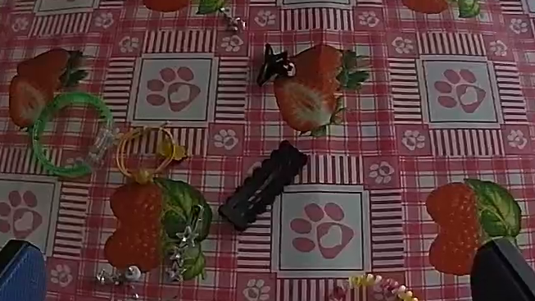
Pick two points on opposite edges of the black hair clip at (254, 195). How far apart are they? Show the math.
Actual span ~ 8.1 cm
Endpoints: (230, 224), (296, 147)
Apparent span = sqrt((296 - 230)**2 + (224 - 147)**2) = 101 px
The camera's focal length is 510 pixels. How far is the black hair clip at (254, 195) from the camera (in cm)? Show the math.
Depth = focal length * actual span / apparent span = 510 * 8.1 / 101 = 40.9 cm
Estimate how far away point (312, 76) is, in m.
0.439
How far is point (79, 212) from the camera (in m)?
0.397
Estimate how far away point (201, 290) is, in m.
0.365
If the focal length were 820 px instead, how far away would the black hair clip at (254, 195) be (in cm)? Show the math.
Depth = focal length * actual span / apparent span = 820 * 8.1 / 101 = 65.8 cm
